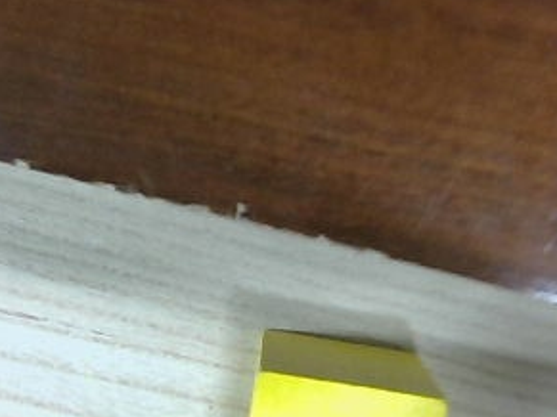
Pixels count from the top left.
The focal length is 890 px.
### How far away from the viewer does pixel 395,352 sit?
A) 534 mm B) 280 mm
B

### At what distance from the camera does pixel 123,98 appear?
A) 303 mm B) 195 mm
B

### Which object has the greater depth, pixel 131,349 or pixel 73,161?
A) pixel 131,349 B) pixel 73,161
A

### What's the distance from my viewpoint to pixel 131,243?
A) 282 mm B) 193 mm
A

